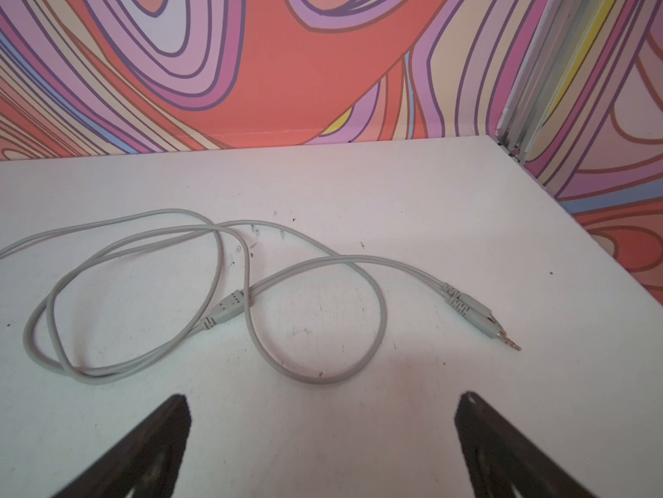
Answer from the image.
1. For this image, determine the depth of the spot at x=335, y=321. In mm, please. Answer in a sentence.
In camera coordinates, the spot at x=335, y=321 has a depth of 199mm.
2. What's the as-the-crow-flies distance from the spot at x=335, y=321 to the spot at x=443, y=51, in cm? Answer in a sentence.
The direct distance between the spot at x=335, y=321 and the spot at x=443, y=51 works out to 34.7cm.
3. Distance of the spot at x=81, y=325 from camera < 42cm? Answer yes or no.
yes
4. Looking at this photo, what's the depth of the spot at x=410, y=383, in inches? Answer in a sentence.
The spot at x=410, y=383 sits 6.7in from the camera.
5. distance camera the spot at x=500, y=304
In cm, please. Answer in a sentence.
Measured from the camera, the spot at x=500, y=304 is 20.9cm away.
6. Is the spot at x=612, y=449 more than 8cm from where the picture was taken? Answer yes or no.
yes
